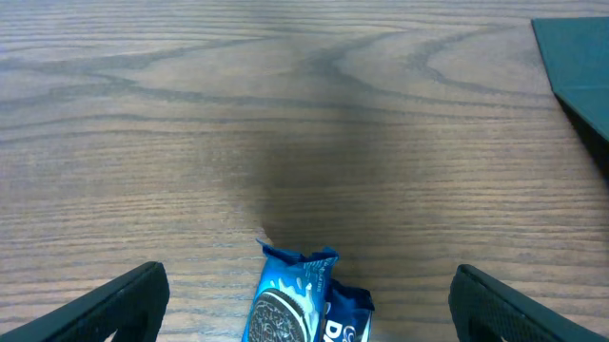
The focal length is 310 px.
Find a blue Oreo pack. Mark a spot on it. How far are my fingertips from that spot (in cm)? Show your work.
Where the fingertips would meet: at (304, 280), depth ≈ 9.5 cm
Blue Oreo pack: at (286, 312), depth ≈ 17.7 cm
Ahead = object depth − fingertip depth = 17.7 − 9.5 = 8.2 cm
Right of the fingertips ≈ -1.1 cm
Down from the fingertips ≈ 4.7 cm
Total distance = √(ahead² + right² + down²) = √(8.2² + (-1.1)² + 4.7²) = 9.5 cm
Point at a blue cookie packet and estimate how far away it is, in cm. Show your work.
Location: (349, 309)
Opposite edges: (326, 310), (371, 314)
Size in pixels = √((371 − 326)² + (314 − 310)²) = 45 px
Real size ≈ 3.0 cm
Distance = focal length × real size ÷ size in pixels = 310 × 3.0 ÷ 45 = 20.7 cm
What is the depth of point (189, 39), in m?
0.29
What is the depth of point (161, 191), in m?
0.24
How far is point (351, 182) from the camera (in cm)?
24.5
